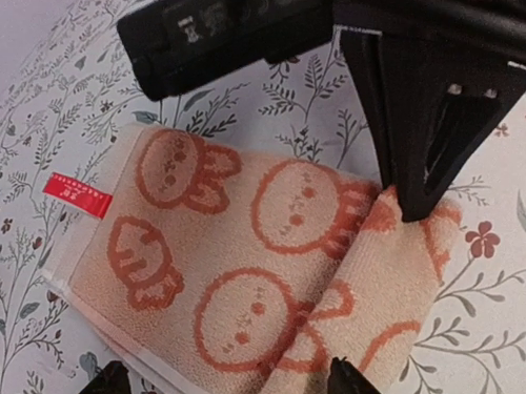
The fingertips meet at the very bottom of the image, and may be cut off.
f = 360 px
In the wrist camera image, what side-to-side and up-down translation aligns the tool tip with the red tag, in centimetres? Return JSON. Use signs: + is right and down.
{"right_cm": -10.6, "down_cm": -0.4}

how far ahead along the gripper direction is the red tag
[centimetres] Return JSON.
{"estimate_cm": 12.9}

Would the gripper still be short of the towel at (x=233, y=271) after advancing 20 cm in the direction it points? Return JSON.
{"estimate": false}

